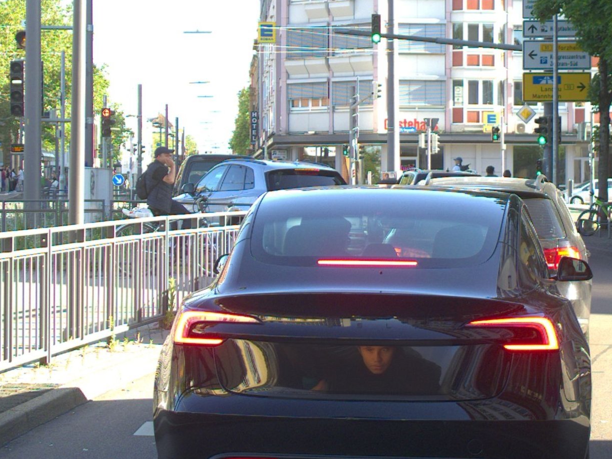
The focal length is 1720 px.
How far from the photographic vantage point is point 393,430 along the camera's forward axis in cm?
660

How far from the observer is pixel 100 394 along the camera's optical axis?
436 inches

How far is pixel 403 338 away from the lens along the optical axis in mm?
6587

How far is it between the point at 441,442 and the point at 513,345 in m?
0.49

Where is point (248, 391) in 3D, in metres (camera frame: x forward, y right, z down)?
(6.83, -0.23, 0.64)

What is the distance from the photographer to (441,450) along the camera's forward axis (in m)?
6.58

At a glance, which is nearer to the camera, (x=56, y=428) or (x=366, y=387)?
(x=366, y=387)

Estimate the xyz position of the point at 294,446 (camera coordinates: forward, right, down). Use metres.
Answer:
(6.68, -0.04, 0.84)

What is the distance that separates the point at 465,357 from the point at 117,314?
682 cm

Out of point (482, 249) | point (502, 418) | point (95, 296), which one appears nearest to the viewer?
point (502, 418)

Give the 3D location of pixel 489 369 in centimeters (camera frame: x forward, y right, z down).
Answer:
(657, 70, 53)

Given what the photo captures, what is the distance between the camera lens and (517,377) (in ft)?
21.6

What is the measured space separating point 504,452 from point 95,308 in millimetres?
6245

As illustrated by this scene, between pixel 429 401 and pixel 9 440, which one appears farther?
pixel 9 440

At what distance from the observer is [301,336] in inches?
255

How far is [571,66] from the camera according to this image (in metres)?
48.5

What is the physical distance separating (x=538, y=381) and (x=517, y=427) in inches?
7.5

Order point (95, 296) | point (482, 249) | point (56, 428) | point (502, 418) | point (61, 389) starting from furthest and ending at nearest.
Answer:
point (95, 296) > point (61, 389) > point (56, 428) > point (482, 249) > point (502, 418)

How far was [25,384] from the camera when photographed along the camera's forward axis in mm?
11093

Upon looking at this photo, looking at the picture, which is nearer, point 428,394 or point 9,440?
point 428,394

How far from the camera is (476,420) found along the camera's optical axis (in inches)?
255

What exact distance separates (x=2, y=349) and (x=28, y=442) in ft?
4.35

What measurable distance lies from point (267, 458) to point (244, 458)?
0.13 meters
